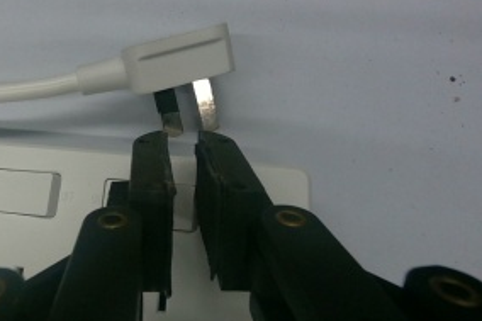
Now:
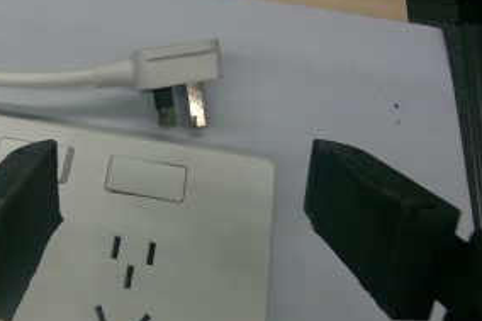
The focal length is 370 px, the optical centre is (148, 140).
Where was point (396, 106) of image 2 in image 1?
[452, 79]
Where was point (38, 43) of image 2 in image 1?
[15, 43]
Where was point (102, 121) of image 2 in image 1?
[97, 130]
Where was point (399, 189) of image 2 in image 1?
on the gripper
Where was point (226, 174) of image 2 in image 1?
hidden
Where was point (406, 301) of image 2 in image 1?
on the gripper
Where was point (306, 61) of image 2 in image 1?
[335, 35]
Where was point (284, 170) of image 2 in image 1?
[317, 172]
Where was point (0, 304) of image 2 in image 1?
on the gripper
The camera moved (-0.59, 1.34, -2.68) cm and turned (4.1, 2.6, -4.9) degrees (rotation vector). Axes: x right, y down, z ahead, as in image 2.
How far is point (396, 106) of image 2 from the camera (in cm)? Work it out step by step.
Same point in image 1: (452, 79)
Lens distortion: small
With the camera's turn undone = (452, 79) rotated by (-4.1, -2.6, 4.9) degrees = (426, 132)
Disparity in x = 426 - 396 = 30 px
Pixels from centre = 426 - 148 = 278 px
Depth = (focal length * move right - pixels from centre * move ahead) / disparity = (370 * (-0.59) - 278 * (-2.68)) / 30 = (-218.3 - (-745.04)) / 30 = 526.74 / 30 = 17.6 cm
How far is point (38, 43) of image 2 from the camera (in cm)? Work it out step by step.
Same point in image 1: (15, 43)
Lens distortion: small
With the camera's turn undone = (15, 43) rotated by (-4.1, -2.6, 4.9) degrees = (6, 58)
Disparity in x = 6 - 38 = -32 px
Pixels from centre = 6 - 148 = -142 px
Depth = (focal length * move right - pixels from centre * move ahead) / disparity = (370 * (-0.59) - (-142) * (-2.68)) / (-32) = (-218.3 - 380.56) / (-32) = -598.86 / (-32) = 18.7 cm
